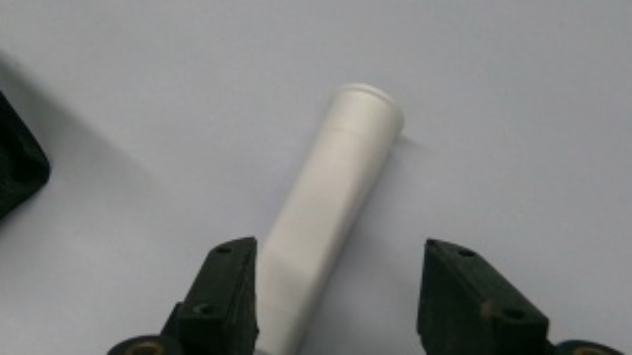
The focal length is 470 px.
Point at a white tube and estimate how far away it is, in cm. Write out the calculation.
Location: (324, 225)
Edges: (283, 205), (345, 234)
Size in the image = sqrt((345 - 283)^2 + (234 - 205)^2) = 68 px
Actual size: about 2.0 cm
Distance = focal length * actual size / size in the image = 470 * 2.0 / 68 = 13.8 cm
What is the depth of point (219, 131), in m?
0.176
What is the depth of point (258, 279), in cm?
13.0
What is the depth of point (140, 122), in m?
0.179
